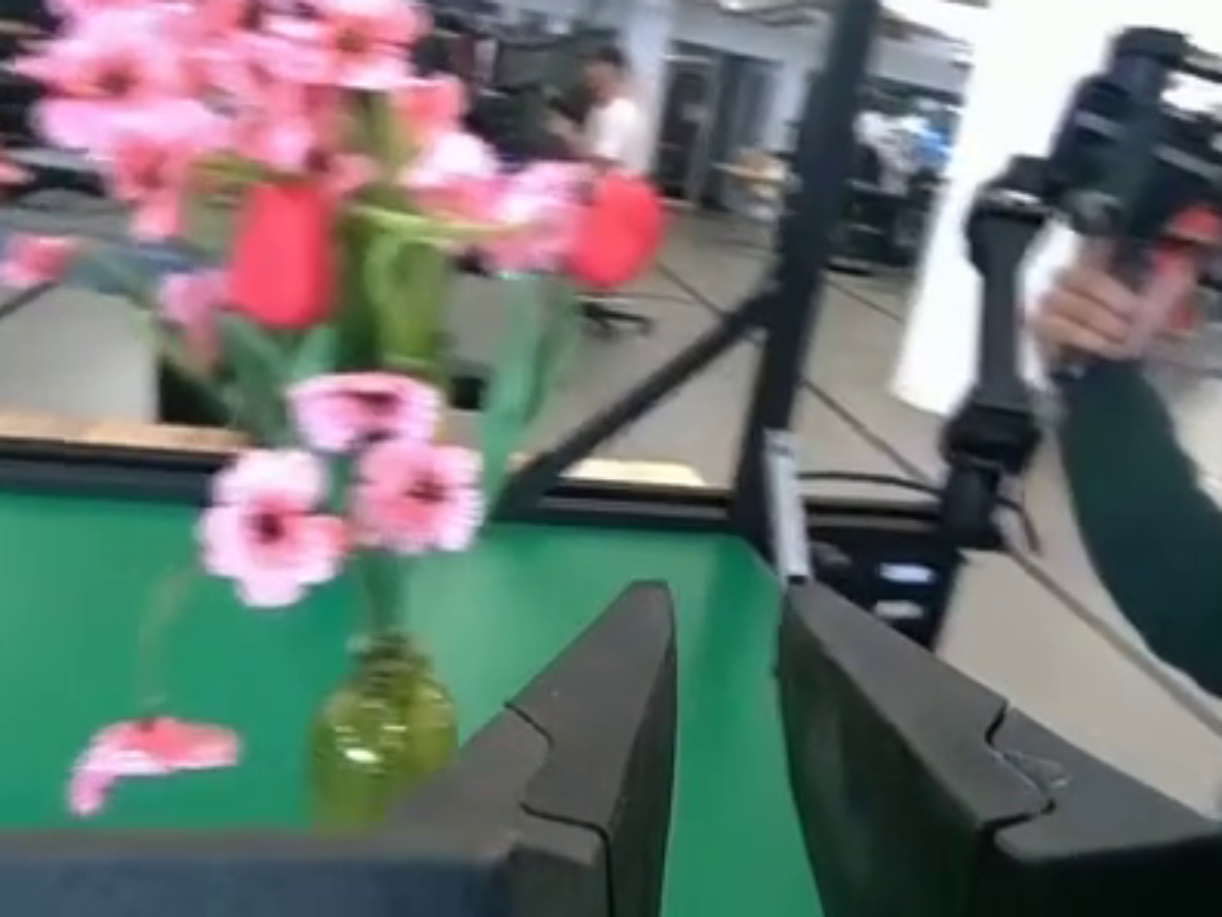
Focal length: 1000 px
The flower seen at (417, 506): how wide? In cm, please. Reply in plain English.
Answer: I'd estimate 3.1 cm.
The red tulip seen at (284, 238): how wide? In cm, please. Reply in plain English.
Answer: I'd estimate 3.0 cm.
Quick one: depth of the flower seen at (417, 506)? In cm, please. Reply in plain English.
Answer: Its depth is about 24.5 cm.
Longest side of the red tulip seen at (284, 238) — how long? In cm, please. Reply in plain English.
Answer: It comes to about 4.2 cm.
